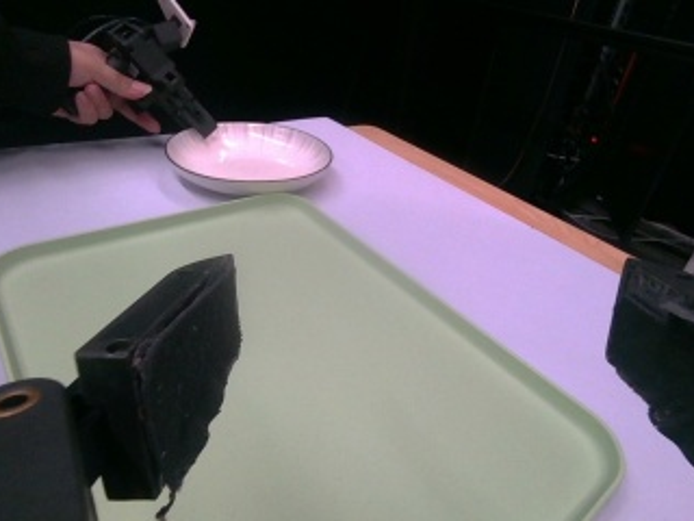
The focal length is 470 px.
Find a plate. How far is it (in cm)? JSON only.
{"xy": [256, 157], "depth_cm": 59.2}
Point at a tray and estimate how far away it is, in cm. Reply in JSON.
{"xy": [389, 420], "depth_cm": 28.2}
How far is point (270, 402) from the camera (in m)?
0.28
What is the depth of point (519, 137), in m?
1.79
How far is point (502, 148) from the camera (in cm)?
188.2
